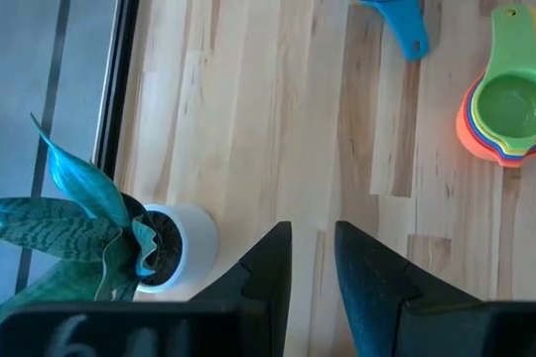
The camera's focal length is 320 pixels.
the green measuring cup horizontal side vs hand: Right
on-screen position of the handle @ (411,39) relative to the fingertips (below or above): Above
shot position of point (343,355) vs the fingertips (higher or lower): Lower
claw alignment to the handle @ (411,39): Right 12.7 centimetres, then up 8.3 centimetres
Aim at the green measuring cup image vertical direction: Up
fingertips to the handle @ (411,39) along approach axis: 29.0 centimetres
